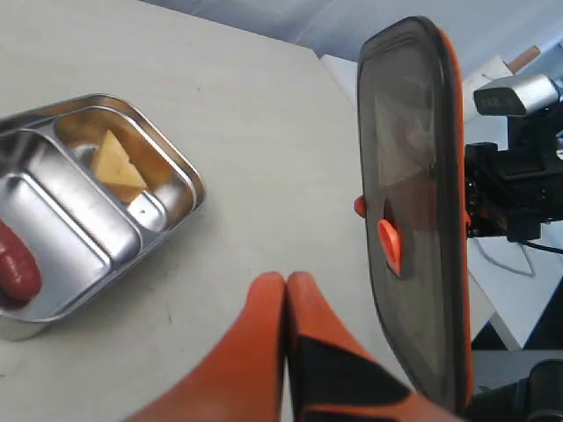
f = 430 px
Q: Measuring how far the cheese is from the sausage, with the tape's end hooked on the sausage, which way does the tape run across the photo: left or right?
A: right
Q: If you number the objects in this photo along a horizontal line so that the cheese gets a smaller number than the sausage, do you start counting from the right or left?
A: right
